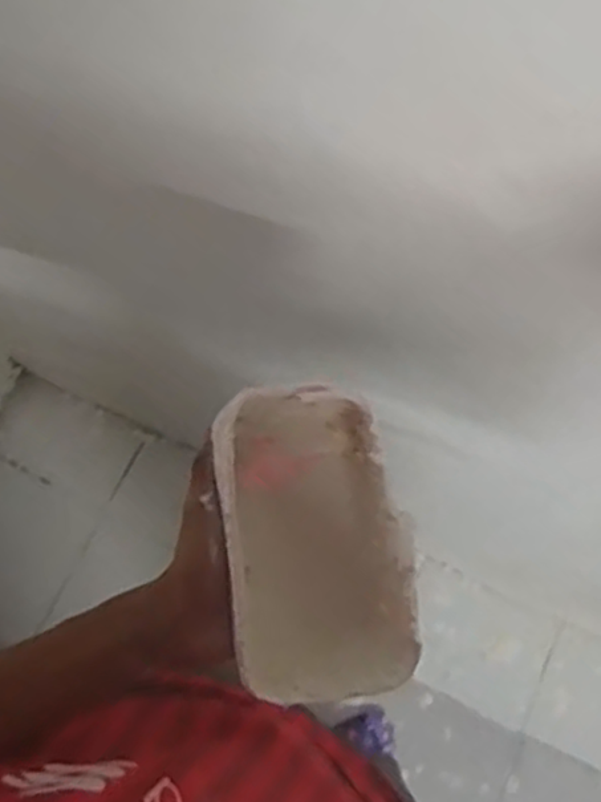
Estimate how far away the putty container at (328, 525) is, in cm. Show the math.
Endpoints: (299, 385), (336, 703)
True size ≈ 19.7 cm
Size in the image = √((336 − 299)² + (703 − 385)²) = 320 px
Focal length ≈ 850 px
Distance = focal length × true size / size in the image = 850 × 19.7 / 320 = 52.3 cm
